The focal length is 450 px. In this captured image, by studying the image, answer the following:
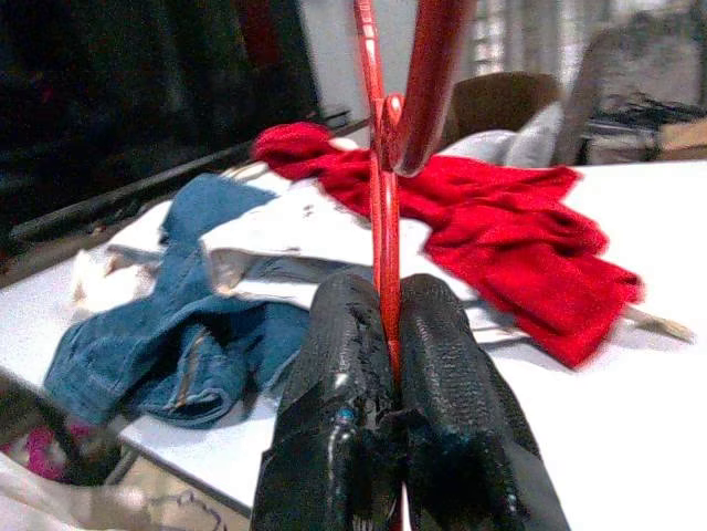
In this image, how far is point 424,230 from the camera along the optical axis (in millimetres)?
397

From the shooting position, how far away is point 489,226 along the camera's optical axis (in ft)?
1.263

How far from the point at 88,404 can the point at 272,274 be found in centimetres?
17.6

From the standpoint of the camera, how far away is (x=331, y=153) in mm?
407

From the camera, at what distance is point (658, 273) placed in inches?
15.28

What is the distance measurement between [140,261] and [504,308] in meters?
0.412

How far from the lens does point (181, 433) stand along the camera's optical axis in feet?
1.169

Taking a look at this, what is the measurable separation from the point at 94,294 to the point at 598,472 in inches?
21.68

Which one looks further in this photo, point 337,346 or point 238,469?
point 238,469

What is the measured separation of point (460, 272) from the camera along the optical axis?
37.1cm

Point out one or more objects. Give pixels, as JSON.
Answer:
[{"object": "red wire", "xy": [384, 210]}]

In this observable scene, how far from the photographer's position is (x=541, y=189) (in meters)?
0.525

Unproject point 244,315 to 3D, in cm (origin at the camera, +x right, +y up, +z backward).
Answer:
(-9.3, -4.6, -38.3)

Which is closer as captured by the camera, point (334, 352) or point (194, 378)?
point (334, 352)

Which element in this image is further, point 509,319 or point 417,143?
point 509,319

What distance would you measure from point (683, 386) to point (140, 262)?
1.742 ft

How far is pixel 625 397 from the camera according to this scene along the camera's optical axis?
28.7 cm

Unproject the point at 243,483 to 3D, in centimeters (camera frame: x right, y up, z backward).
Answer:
(-7.3, -14.7, -29.8)
